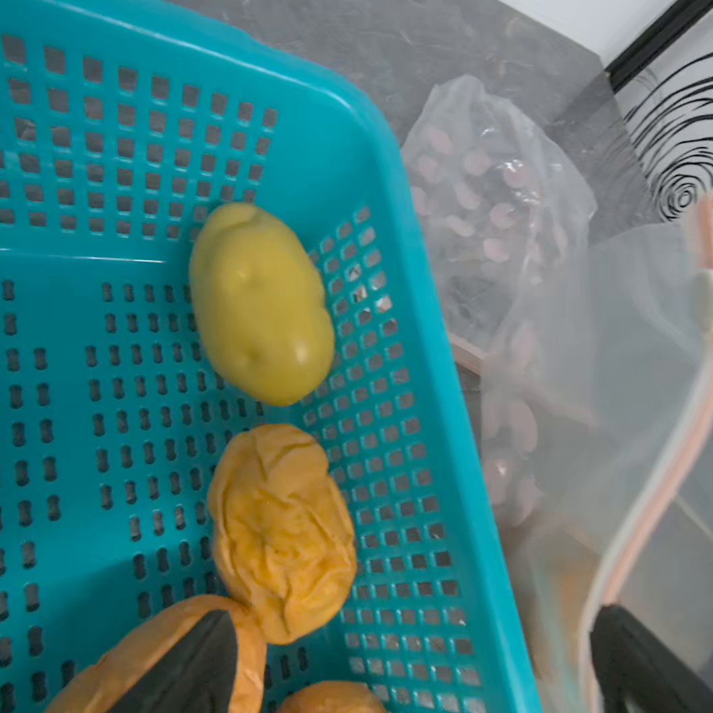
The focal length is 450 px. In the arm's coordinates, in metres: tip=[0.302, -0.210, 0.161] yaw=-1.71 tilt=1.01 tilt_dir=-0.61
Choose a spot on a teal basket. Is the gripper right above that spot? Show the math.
Teal basket: pixel (18, 128)
Spot straight below the gripper: (221, 603)
Gap right in the picture: about -0.108 m
Gap up in the picture: about 0.154 m
Picture right, in the arm's axes = (cos(yaw), sin(yaw)) = (cos(-1.71), sin(-1.71)) = (-0.139, -0.990)
Picture up, in the arm's axes = (-sin(yaw), cos(yaw)) = (0.990, -0.139)
Move = gap right * picture right + gap up * picture up = -0.108 * (-0.139, -0.990) + 0.154 * (0.990, -0.139) = (0.167, 0.086) m
New position = tip + move = (0.302, -0.210) + (0.167, 0.086) = (0.469, -0.124) m
Length of the move = sqrt(0.167^2 + 0.086^2) = 0.188 m
Lined up (within 0.02 m)? 0.188 >= 0.02, so no
